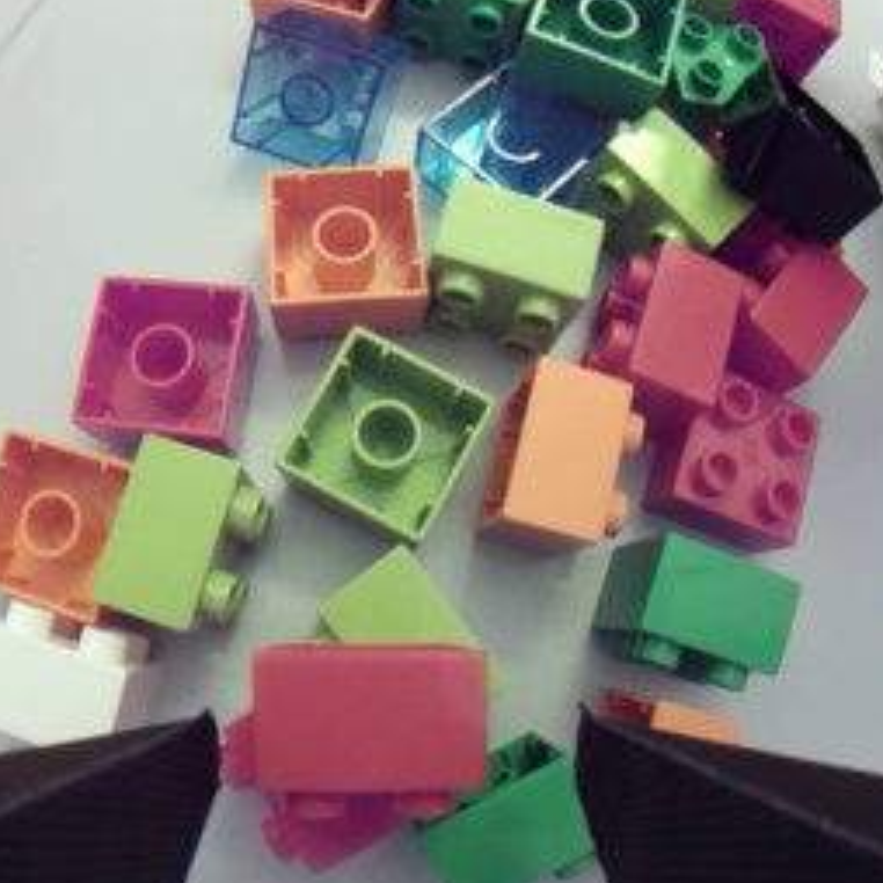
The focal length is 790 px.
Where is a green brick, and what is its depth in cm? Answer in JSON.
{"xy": [192, 505], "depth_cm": 13.5}
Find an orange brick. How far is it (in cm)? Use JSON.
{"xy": [571, 429], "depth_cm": 14.1}
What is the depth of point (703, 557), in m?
0.14
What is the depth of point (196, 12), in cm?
18.1
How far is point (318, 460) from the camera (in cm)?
16.0
